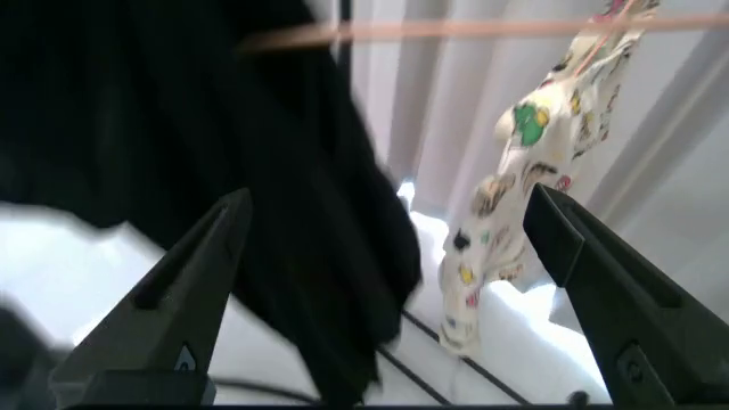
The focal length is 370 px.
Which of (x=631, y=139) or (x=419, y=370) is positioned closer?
(x=631, y=139)

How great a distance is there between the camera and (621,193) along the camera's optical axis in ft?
2.82

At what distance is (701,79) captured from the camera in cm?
63.1

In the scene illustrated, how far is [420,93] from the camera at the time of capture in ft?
3.79

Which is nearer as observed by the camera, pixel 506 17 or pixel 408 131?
pixel 506 17

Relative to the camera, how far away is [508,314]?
119.3 centimetres

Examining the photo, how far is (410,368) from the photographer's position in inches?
43.09

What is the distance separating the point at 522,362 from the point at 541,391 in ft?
0.29

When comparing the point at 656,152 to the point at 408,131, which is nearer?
the point at 656,152

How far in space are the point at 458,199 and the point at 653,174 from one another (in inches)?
24.30

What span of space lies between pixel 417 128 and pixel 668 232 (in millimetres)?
748

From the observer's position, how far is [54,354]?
0.35 m

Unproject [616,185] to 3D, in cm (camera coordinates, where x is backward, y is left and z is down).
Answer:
(-85.7, -60.3, -5.1)

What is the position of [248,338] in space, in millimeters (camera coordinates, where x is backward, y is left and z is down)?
(-1119, 342, 403)

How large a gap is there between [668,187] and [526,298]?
578 mm

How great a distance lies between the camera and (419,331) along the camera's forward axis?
1166mm

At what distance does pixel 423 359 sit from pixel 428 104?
793 millimetres

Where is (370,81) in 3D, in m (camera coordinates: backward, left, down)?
(-1.173, -0.030, -0.400)

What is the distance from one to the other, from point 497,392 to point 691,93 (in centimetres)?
87.2

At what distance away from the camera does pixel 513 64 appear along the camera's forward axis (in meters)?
0.89

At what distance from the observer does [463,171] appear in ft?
4.07
